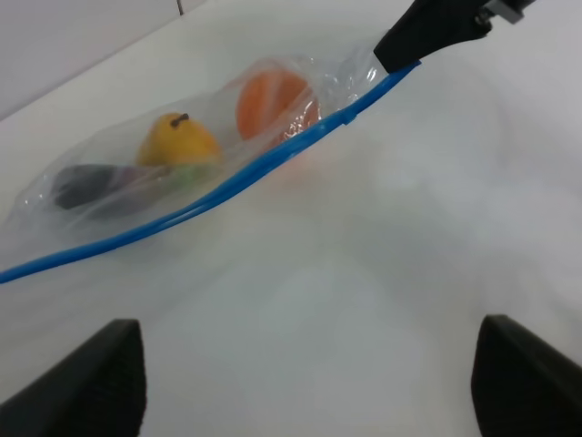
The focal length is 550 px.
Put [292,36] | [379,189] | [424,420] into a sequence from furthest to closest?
[292,36], [379,189], [424,420]

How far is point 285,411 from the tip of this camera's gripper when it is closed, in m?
0.256

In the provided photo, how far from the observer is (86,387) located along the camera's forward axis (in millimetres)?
94

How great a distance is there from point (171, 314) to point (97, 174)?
155 millimetres

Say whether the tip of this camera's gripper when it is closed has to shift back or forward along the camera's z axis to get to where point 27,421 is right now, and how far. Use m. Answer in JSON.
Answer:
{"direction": "back", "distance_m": 0.042}

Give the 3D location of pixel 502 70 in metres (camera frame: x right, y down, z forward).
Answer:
(0.211, -0.155, 0.570)

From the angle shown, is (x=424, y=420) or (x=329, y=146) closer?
(x=424, y=420)

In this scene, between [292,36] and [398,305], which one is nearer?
[398,305]

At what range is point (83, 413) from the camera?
93mm

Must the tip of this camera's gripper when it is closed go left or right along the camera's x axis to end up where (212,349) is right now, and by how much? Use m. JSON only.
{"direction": "left", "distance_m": 0.062}

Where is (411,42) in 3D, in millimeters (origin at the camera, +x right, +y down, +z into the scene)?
(78, -120, 373)

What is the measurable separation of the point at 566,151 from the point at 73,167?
17.31 inches

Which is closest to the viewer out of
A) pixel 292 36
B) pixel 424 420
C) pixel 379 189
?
pixel 424 420

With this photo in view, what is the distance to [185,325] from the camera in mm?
399

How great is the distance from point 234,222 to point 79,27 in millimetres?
276

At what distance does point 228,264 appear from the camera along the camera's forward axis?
0.430m

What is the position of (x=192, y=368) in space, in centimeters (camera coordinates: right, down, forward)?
(-7.1, 10.0, 38.0)

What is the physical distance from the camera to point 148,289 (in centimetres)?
41.7

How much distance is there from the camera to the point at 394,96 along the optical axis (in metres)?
0.548

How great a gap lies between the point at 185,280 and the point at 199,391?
0.088 metres

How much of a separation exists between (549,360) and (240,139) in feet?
1.419

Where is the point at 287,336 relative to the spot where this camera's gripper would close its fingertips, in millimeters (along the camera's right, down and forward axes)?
(-9, 52, 270)

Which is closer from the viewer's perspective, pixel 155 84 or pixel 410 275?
pixel 410 275

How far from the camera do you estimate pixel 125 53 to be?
60.0 cm

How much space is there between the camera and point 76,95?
56.0 centimetres

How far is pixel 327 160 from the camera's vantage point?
0.499 meters

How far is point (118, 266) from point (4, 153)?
18.1cm
